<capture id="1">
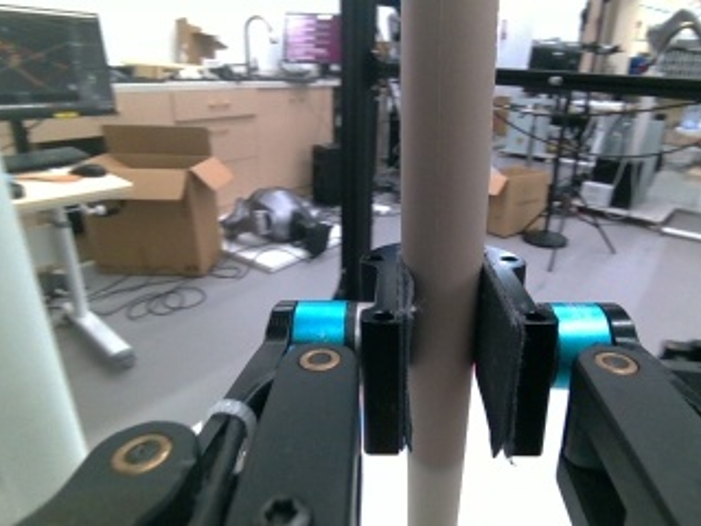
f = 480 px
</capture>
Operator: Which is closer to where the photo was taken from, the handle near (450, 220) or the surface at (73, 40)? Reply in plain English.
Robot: Comparing the handle near (450, 220) with the surface at (73, 40), the nearer to the camera is the handle near (450, 220).
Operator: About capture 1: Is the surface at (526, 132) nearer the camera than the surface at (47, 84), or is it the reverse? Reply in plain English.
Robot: Of the surface at (526, 132) and the surface at (47, 84), the lower depth value goes to the surface at (47, 84).
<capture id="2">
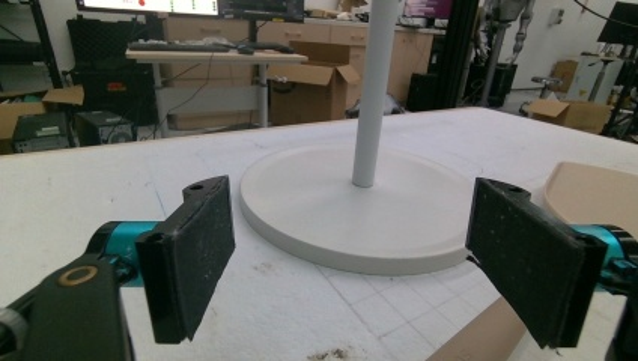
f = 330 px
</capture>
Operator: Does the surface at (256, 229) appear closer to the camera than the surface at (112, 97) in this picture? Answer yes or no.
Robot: Yes.
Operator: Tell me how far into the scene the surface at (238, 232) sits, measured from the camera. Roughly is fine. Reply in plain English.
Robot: The surface at (238, 232) sits 0.2 meters from the camera.
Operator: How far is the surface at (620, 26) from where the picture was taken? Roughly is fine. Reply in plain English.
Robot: From where the picture was taken, the surface at (620, 26) is about 2.7 meters away.
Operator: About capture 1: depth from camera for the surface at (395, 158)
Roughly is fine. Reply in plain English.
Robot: The depth of the surface at (395, 158) is 3.8 meters.
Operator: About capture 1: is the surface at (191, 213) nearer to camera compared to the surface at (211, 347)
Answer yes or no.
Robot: No.
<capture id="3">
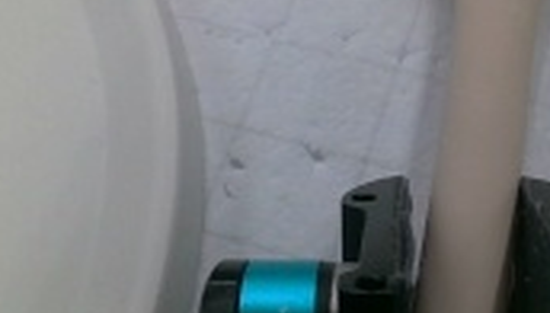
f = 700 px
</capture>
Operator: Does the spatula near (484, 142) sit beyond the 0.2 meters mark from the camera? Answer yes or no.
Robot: No.
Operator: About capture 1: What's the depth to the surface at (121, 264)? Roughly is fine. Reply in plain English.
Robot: The range from the camera to the surface at (121, 264) is 2.4 meters.
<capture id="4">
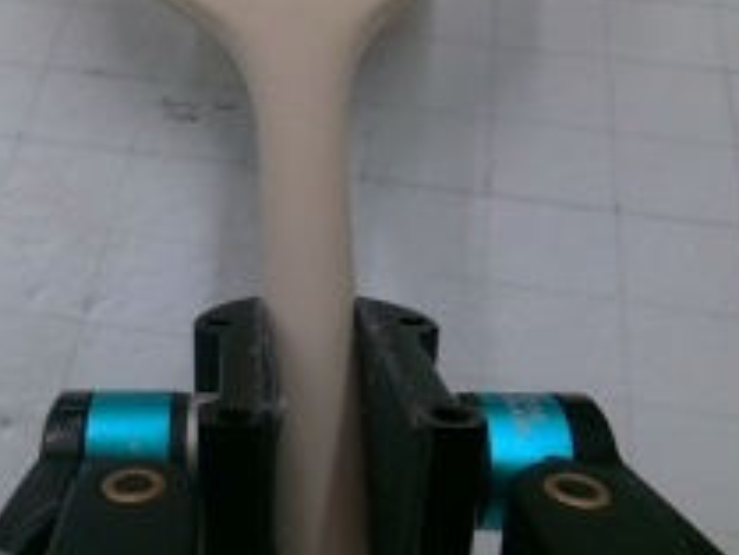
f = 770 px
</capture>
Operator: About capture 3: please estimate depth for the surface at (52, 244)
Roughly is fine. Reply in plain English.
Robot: From the lens, the surface at (52, 244) is about 0.1 meters away.
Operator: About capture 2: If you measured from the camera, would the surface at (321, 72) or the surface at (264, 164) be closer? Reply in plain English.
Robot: Measured from the camera, the closer of the surface at (321, 72) and the surface at (264, 164) is the surface at (264, 164).
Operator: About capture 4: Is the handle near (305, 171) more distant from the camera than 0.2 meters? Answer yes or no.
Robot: No.
